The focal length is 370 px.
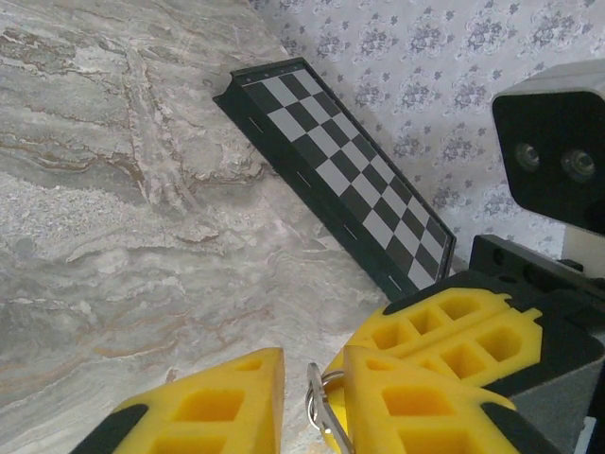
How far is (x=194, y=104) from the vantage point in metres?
0.401

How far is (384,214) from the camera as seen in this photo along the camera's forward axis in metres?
0.461

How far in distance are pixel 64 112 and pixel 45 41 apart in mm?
78

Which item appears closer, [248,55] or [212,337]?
[212,337]

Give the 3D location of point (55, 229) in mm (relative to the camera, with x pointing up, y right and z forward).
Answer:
(-1, -163, 244)

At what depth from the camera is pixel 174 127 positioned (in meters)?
0.364

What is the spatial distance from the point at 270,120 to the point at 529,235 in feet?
1.448

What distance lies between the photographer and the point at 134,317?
0.821 feet

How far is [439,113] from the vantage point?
1.890 ft

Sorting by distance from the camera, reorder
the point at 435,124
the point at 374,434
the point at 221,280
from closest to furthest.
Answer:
the point at 374,434
the point at 221,280
the point at 435,124

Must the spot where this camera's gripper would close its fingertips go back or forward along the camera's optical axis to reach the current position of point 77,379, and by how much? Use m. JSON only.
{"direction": "forward", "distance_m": 0.119}

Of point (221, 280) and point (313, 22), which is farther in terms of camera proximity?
point (313, 22)

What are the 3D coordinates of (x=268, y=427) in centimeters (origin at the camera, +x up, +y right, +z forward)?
(-3.6, -0.6, 6.6)

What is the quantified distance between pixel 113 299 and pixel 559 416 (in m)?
0.247

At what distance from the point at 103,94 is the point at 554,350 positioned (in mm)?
366

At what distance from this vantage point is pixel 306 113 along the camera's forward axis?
462 mm

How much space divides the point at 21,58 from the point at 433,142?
530mm

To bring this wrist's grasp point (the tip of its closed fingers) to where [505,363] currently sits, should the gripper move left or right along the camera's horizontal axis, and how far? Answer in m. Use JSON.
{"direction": "right", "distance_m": 0.046}

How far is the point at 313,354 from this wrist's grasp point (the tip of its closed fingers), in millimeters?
257

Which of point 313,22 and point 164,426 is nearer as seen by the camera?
point 164,426

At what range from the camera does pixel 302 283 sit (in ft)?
1.233

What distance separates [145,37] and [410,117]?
15.83 inches

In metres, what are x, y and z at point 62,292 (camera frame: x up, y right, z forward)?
(-0.041, -0.148, 0.229)

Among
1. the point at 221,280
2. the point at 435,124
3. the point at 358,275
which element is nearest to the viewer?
the point at 221,280

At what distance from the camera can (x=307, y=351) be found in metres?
0.335

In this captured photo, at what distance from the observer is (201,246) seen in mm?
317

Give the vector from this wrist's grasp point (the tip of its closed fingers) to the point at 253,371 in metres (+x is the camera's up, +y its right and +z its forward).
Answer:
(0.005, -0.012, -0.017)
